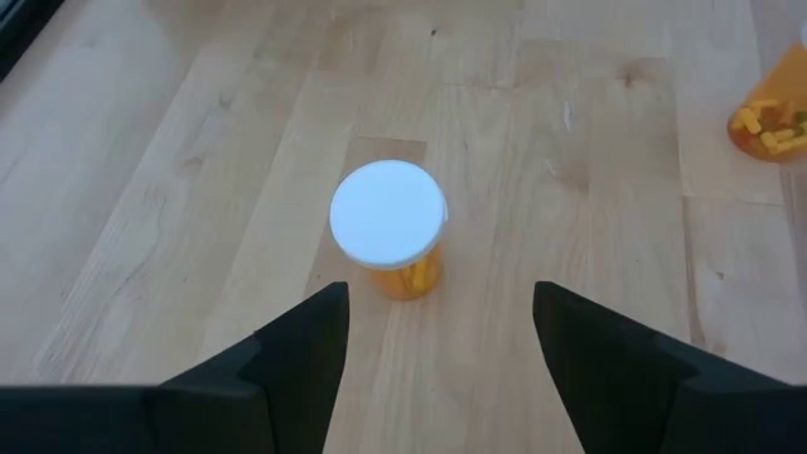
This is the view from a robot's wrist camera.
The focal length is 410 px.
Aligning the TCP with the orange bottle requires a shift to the left.
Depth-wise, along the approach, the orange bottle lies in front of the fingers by five centimetres.
